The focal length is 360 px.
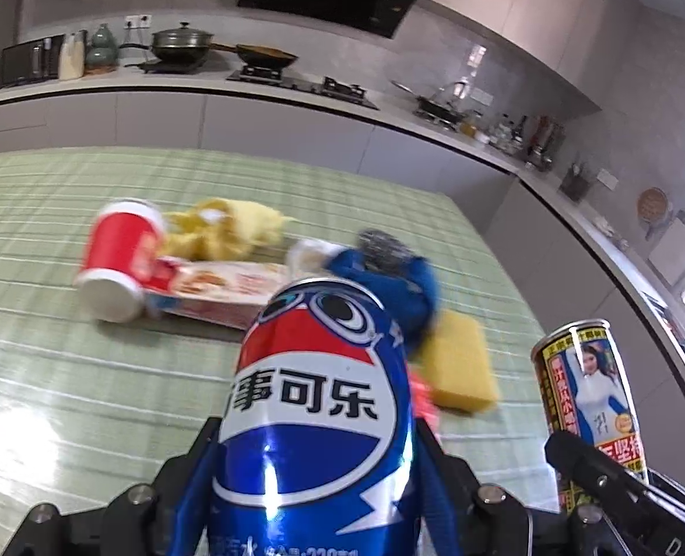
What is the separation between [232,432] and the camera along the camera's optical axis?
0.089m

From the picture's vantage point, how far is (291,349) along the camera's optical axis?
104mm

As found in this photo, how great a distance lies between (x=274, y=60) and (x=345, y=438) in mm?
1869

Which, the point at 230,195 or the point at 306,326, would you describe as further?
the point at 230,195

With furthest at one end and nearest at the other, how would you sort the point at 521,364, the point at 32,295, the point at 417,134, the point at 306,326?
the point at 417,134 > the point at 521,364 > the point at 32,295 > the point at 306,326

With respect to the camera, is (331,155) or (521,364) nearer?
(521,364)

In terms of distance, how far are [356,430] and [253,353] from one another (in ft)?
0.138

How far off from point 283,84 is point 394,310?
1.593 meters

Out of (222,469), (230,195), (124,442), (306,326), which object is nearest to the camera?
(222,469)

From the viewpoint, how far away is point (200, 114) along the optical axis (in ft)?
4.622

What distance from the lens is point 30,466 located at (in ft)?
0.420

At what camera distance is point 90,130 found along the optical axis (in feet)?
4.277

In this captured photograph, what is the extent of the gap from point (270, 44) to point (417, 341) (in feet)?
6.640

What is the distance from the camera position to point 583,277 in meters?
1.317

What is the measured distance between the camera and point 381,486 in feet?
0.260

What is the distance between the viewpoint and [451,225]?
575 mm

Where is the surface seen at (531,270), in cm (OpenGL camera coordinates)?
(96.9, 6.9, -164.3)

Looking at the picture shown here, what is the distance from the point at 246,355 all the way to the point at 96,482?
0.144 meters

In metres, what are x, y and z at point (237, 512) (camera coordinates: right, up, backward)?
(-0.025, -0.057, -0.071)

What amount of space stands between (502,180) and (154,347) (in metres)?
2.005

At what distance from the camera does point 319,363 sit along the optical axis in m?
0.099

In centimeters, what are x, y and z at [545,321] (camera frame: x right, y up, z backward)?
(98.0, -17.1, -150.6)

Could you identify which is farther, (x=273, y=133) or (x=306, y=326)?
(x=273, y=133)
